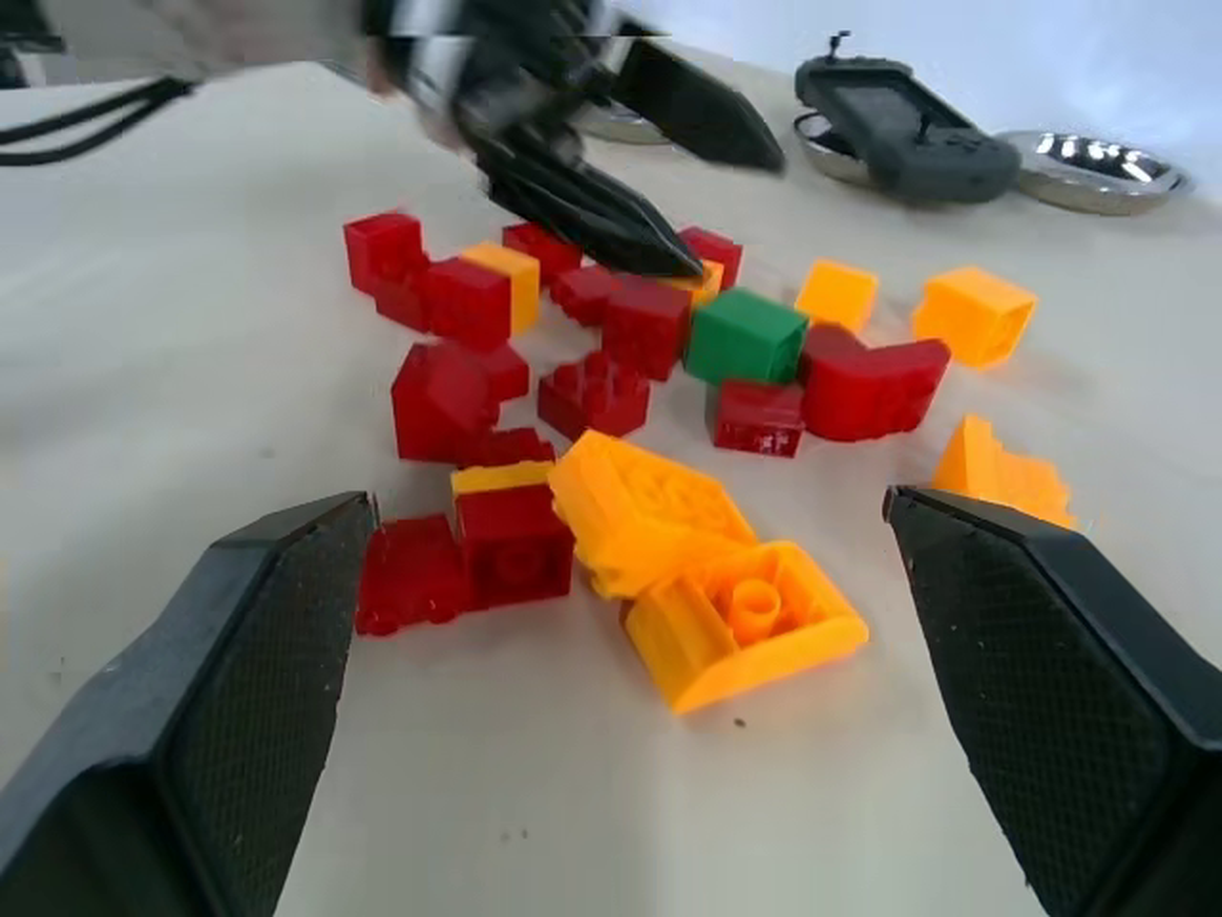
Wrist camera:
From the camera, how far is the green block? approx. 0.298 m
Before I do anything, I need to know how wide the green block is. approx. 0.044 m
